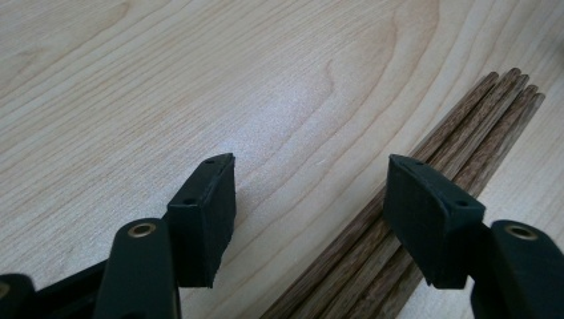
<question>Which is closer: the surface at (467, 59), the surface at (0, 223)?</question>
<answer>The surface at (0, 223).</answer>
<question>distance from camera to the surface at (127, 99)?</question>
<answer>Approximately 4.9 inches.</answer>
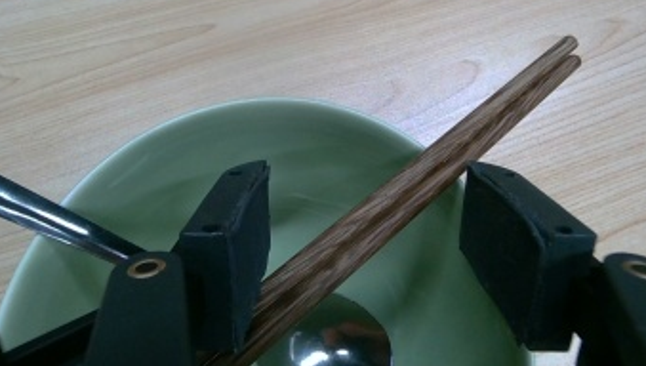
<question>Which is closer: the surface at (601, 340), the surface at (446, 117)?</question>
<answer>The surface at (601, 340).</answer>
<question>distance from camera to the surface at (566, 199)?</question>
<answer>Approximately 7.1 inches.</answer>
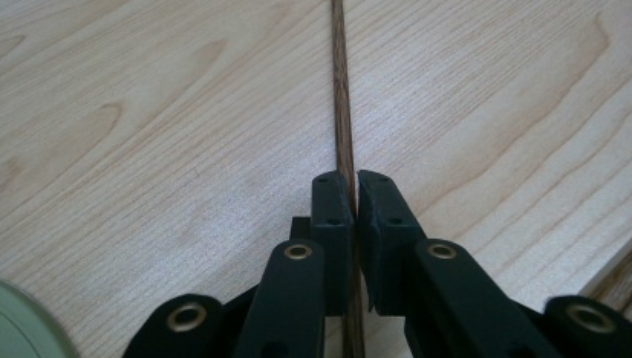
<question>Which is closer: the surface at (133, 39), the surface at (69, 230)?</question>
<answer>The surface at (69, 230).</answer>
<question>distance from camera to the surface at (305, 201)?</question>
<answer>Approximately 4.5 inches.</answer>
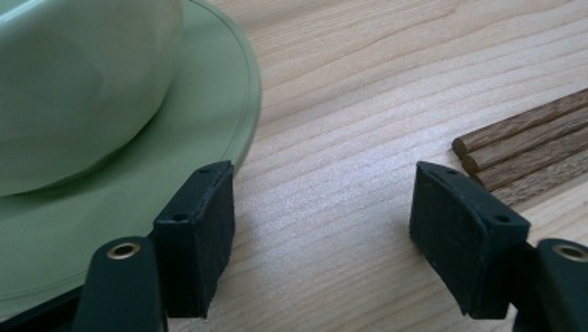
<question>Which is closer: the surface at (456, 33), the surface at (351, 230)?</question>
<answer>The surface at (351, 230).</answer>
<question>distance from camera to the surface at (224, 34)?</question>
<answer>Approximately 6.0 inches.</answer>
